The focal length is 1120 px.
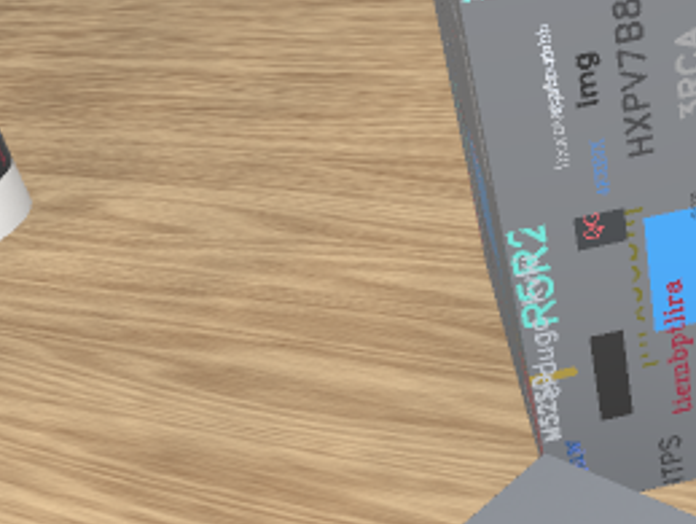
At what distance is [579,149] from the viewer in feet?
0.538

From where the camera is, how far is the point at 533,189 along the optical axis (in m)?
0.167

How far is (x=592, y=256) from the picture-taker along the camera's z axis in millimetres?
172

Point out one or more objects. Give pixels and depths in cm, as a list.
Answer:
- box (646, 143): 16.4 cm

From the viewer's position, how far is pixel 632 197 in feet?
0.550
